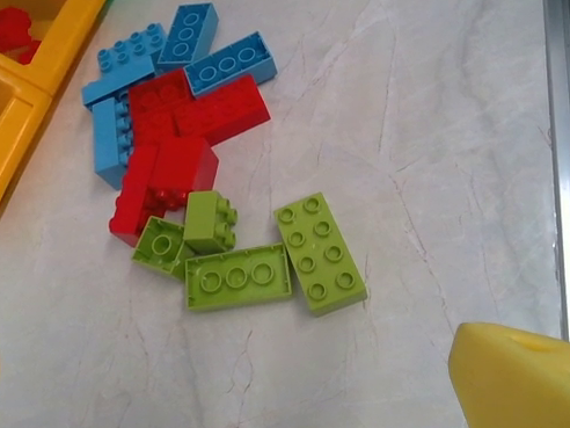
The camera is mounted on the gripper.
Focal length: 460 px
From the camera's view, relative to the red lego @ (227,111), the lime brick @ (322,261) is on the right.
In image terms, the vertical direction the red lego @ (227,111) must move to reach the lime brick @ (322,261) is down.
